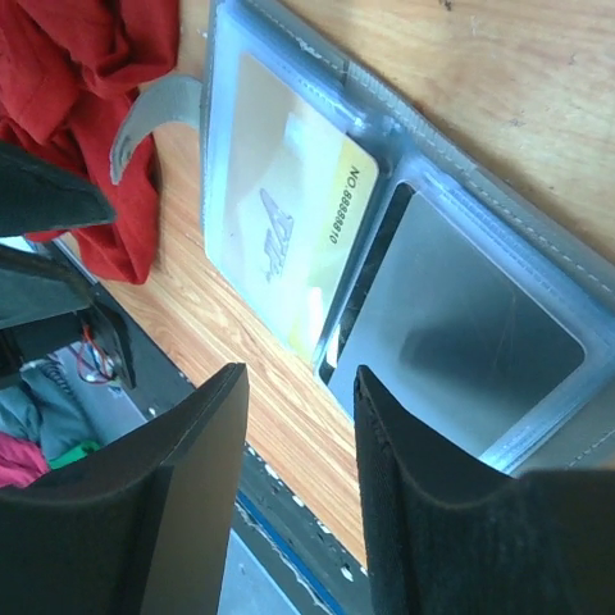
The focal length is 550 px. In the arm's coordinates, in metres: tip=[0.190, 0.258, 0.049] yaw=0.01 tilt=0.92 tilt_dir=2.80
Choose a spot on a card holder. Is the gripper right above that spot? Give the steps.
Card holder: pixel (408, 274)
Spot straight below the gripper: (357, 344)
Offset right in the image: about 0.016 m
Offset up in the image: about 0.031 m
Image right, in the arm's axes = (cos(yaw), sin(yaw)) = (cos(0.01), sin(0.01)) = (1.000, 0.010)
Image up, in the arm's axes = (-sin(yaw), cos(yaw)) = (-0.010, 1.000)
Move = offset right * image right + offset up * image up = 0.016 * (1.000, 0.010) + 0.031 * (-0.010, 1.000) = (0.016, 0.031) m
Goal = tip + move = (0.190, 0.258) + (0.016, 0.031) = (0.206, 0.289) m
Length of the move = sqrt(0.016^2 + 0.031^2) = 0.035 m
Lined up (within 0.02 m)? 0.035 >= 0.02, so no
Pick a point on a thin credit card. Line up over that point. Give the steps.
Thin credit card: pixel (301, 172)
Spot straight below the gripper: (357, 344)
Offset right in the image: about -0.020 m
Offset up in the image: about 0.047 m
Image right, in the arm's axes = (cos(yaw), sin(yaw)) = (cos(0.01), sin(0.01)) = (1.000, 0.010)
Image up, in the arm's axes = (-sin(yaw), cos(yaw)) = (-0.010, 1.000)
Move = offset right * image right + offset up * image up = -0.020 * (1.000, 0.010) + 0.047 * (-0.010, 1.000) = (-0.020, 0.047) m
Goal = tip + move = (0.190, 0.258) + (-0.020, 0.047) = (0.170, 0.305) m
Length of the move = sqrt((-0.020)^2 + 0.047^2) = 0.051 m
Lined up before moving (within 0.02 m)? 0.051 >= 0.02, so no
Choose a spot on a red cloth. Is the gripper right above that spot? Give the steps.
Red cloth: pixel (33, 67)
Spot straight below the gripper: (357, 344)
Offset right in the image: about -0.184 m
Offset up in the image: about 0.053 m
Image right, in the arm's axes = (cos(yaw), sin(yaw)) = (cos(0.01), sin(0.01)) = (1.000, 0.010)
Image up, in the arm's axes = (-sin(yaw), cos(yaw)) = (-0.010, 1.000)
Move = offset right * image right + offset up * image up = -0.184 * (1.000, 0.010) + 0.053 * (-0.010, 1.000) = (-0.185, 0.051) m
Goal = tip + move = (0.190, 0.258) + (-0.185, 0.051) = (0.005, 0.309) m
Length of the move = sqrt((-0.185)^2 + 0.051^2) = 0.192 m
Lined up (within 0.02 m)? 0.192 >= 0.02, so no
